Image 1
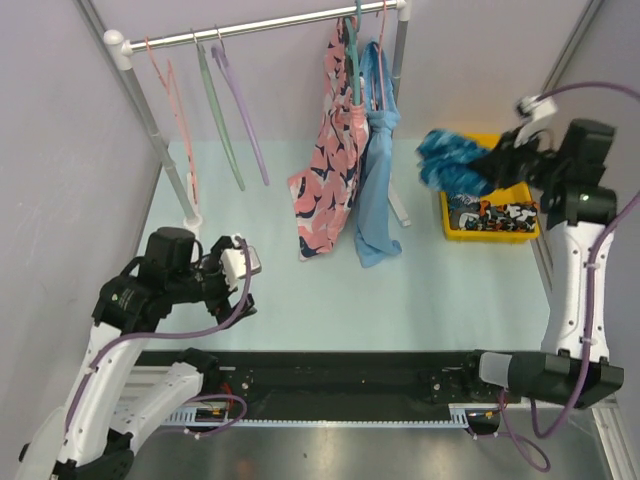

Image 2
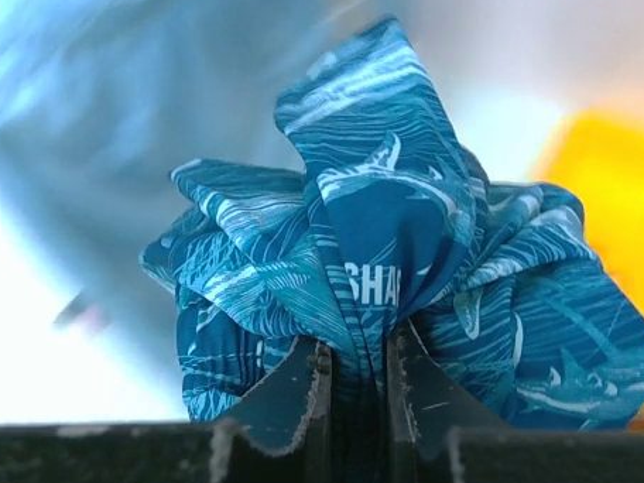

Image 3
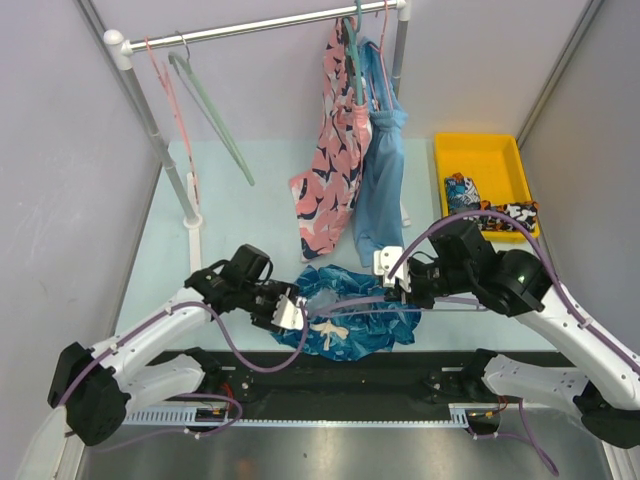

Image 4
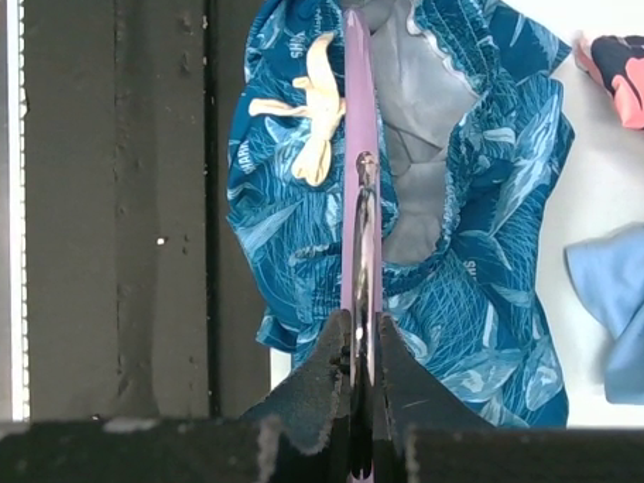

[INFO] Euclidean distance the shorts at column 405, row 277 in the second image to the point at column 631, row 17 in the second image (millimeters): 485
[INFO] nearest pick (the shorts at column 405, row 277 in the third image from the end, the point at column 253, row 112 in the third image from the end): shorts at column 405, row 277 in the third image from the end
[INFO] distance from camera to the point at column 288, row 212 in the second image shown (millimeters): 136
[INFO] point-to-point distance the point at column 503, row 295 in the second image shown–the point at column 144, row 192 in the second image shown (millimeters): 240
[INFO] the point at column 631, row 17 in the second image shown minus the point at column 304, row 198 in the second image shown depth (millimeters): 340
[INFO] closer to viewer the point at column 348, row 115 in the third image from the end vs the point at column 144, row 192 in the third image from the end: point at column 348, row 115 in the third image from the end
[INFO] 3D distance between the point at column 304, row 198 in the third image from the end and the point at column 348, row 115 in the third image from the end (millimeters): 27
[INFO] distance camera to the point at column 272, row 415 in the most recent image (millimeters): 79
